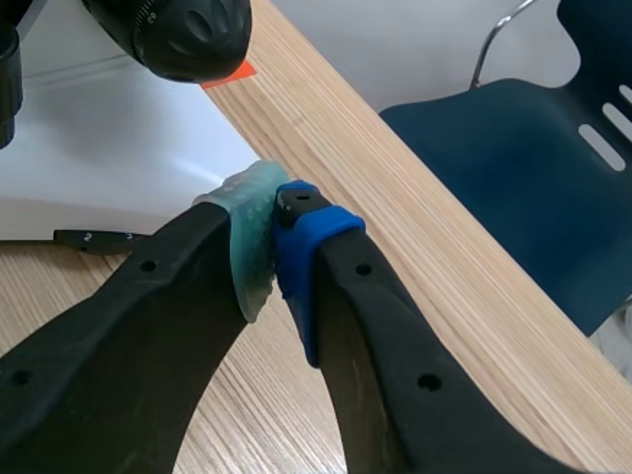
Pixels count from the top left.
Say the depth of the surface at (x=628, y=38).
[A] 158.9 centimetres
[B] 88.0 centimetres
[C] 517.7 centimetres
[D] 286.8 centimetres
[B]
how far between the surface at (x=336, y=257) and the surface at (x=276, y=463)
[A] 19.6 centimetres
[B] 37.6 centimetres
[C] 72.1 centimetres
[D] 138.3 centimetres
[A]
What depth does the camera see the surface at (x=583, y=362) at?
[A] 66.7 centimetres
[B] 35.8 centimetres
[B]
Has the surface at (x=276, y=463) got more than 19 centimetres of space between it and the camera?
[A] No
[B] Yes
[B]
